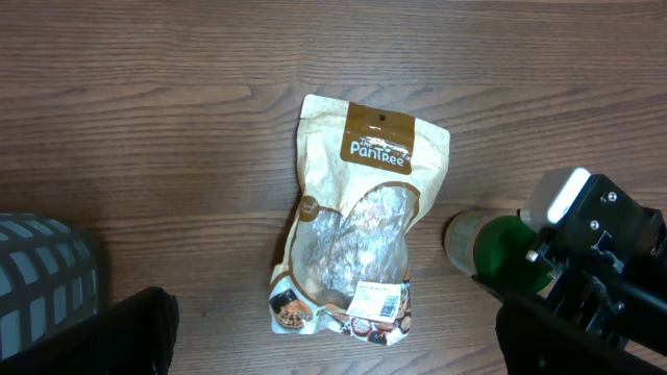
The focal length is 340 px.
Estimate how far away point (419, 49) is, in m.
0.352
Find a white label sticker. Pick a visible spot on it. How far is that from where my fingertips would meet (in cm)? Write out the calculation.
Where the fingertips would meet: pixel (332, 308), depth ≈ 9.5 cm
White label sticker: pixel (376, 301), depth ≈ 31.2 cm
Forward = object depth - fingertip depth = 31.2 - 9.5 = 21.7 cm
Right of the fingertips ≈ 3.9 cm
Down from the fingertips ≈ 7.1 cm
Distance = √(forward² + right² + down²) = √(21.7² + 3.9² + 7.1²) = 23.2 cm
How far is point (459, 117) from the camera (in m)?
0.361
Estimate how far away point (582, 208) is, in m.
0.191
